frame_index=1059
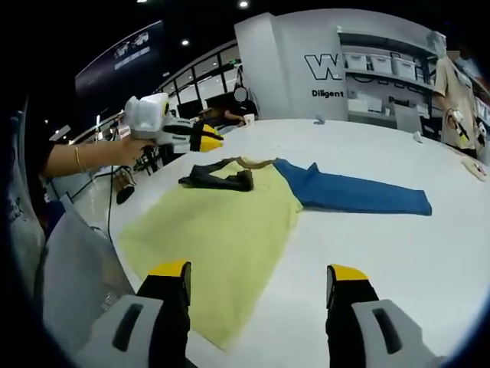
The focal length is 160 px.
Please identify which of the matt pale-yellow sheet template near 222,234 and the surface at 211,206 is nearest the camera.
The matt pale-yellow sheet template near 222,234
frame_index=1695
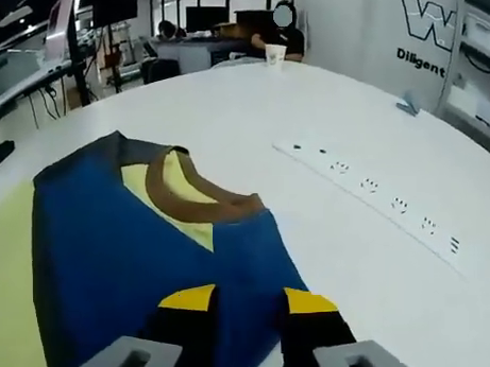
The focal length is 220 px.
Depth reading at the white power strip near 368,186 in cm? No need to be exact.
About 23 cm
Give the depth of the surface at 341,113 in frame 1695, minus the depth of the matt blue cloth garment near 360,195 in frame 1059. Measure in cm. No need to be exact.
12 cm
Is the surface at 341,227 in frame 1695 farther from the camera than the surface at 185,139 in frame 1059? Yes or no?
No
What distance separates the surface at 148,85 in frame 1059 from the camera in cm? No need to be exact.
About 365 cm
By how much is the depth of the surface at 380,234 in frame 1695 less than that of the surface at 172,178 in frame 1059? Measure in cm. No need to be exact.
36 cm
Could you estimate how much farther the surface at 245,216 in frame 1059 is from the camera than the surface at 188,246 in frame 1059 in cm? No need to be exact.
About 4 cm
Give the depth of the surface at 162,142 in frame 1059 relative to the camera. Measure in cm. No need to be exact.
About 26 cm
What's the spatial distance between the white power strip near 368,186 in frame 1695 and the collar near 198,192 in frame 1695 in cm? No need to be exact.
About 18 cm
